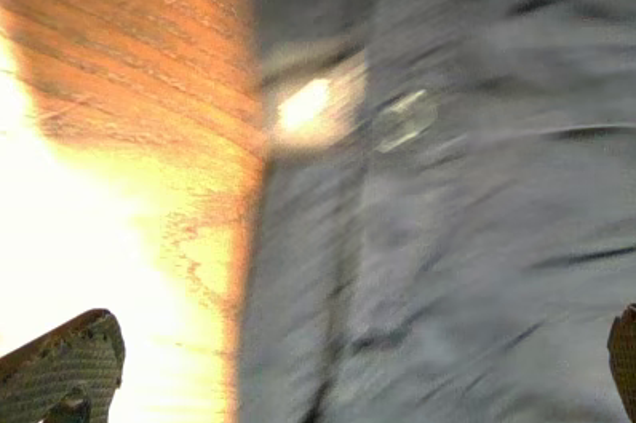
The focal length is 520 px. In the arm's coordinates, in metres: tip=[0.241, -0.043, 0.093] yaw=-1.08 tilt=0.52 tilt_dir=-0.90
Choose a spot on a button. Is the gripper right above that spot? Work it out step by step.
Button: at (405, 118)
Spot straight below the gripper: (215, 150)
Offset right in the picture ≈ 0.079 m
Offset up in the picture ≈ 0.001 m
Picture right, in the arm's axes = (cos(yaw), sin(yaw)) = (cos(-1.08), sin(-1.08)) = (0.471, -0.882)
Picture up, in the arm's axes = (-sin(yaw), cos(yaw)) = (0.882, 0.471)
Move = offset right × picture right + offset up × picture up = 0.079 × (0.471, -0.882) + 0.001 × (0.882, 0.471) = (0.038, -0.069) m
Goal = tip + move = (0.241, -0.043) + (0.038, -0.069) = (0.279, -0.112) m
Distance to move = √(0.038² + (-0.069)²) = 0.079 m
Lined up (within 0.02 m)? 0.079 ≥ 0.02, so no
